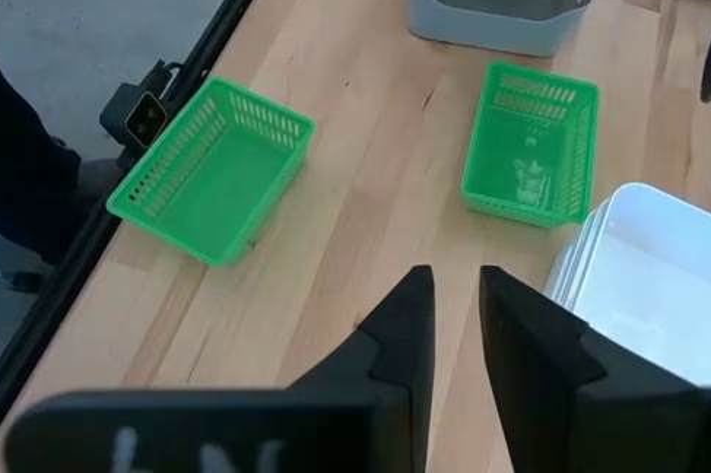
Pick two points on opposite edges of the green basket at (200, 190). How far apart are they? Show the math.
True span ~ 15.8 cm
Edges: (168, 239), (259, 97)
Span in pixels = sqrt((259 - 168)**2 + (239 - 97)**2) = 169 px
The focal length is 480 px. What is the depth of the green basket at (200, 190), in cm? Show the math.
Depth = focal length * true span / span in pixels = 480 * 15.8 / 169 = 44.9 cm
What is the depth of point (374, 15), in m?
0.563
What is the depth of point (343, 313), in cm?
42.3
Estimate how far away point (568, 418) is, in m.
0.062
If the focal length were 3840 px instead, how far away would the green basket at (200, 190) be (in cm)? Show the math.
Depth = focal length * true span / span in pixels = 3840 * 15.8 / 169 = 359.0 cm
